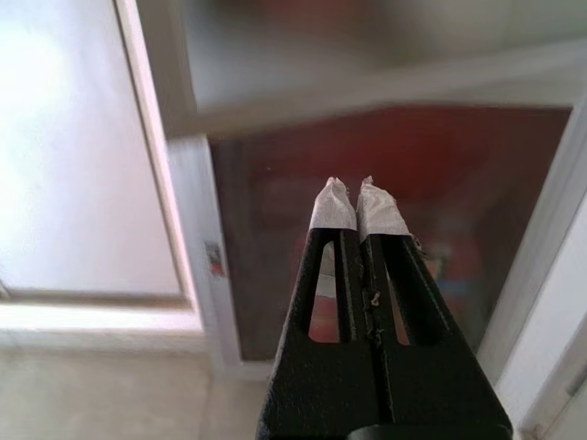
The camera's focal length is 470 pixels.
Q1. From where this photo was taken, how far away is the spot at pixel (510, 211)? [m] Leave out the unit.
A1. 0.791

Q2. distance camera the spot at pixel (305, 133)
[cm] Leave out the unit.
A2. 72.3

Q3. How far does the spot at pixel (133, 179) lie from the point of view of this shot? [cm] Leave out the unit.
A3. 106.8

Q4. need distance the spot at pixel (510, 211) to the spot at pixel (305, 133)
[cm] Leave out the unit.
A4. 38.4

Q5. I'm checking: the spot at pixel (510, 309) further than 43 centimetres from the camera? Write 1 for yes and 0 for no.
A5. 1

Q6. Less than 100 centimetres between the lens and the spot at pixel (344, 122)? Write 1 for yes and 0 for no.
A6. 1

